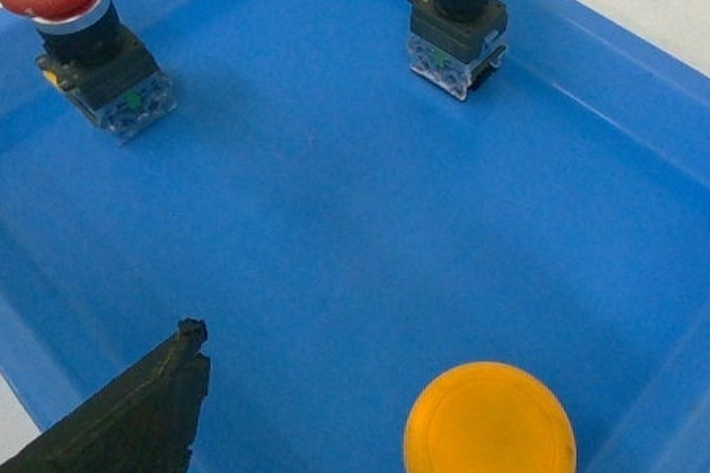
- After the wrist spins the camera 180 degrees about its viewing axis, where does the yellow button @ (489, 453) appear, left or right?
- Left
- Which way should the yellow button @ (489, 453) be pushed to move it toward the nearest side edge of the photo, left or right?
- Right
